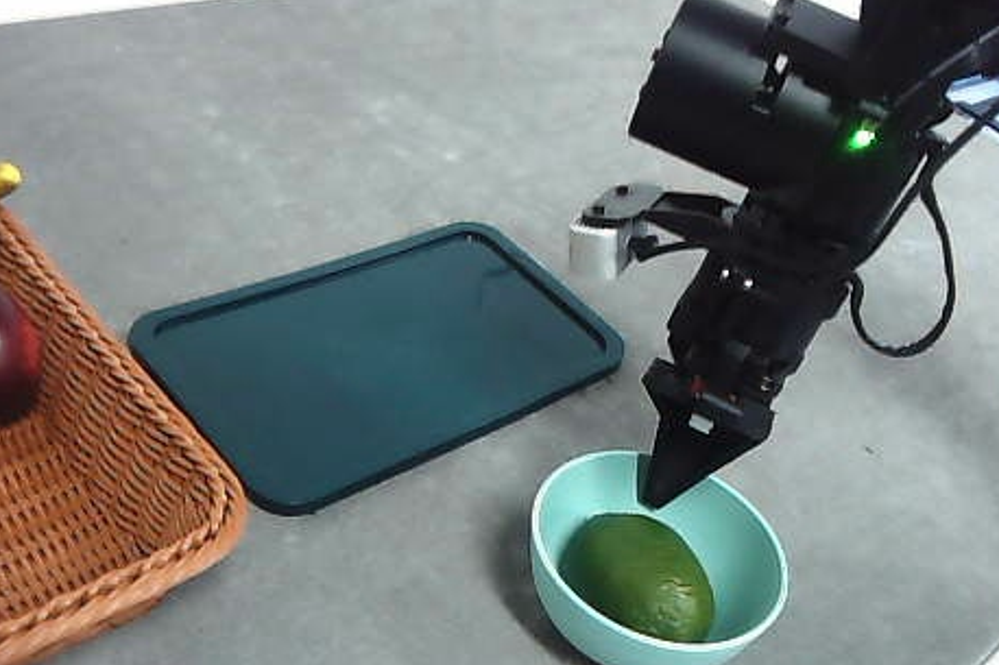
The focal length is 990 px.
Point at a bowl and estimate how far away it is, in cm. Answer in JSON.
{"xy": [723, 528], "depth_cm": 48.6}
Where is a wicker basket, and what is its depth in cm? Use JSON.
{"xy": [20, 539], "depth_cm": 44.3}
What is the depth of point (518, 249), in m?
0.68
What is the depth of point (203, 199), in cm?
65.9
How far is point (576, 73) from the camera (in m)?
0.90
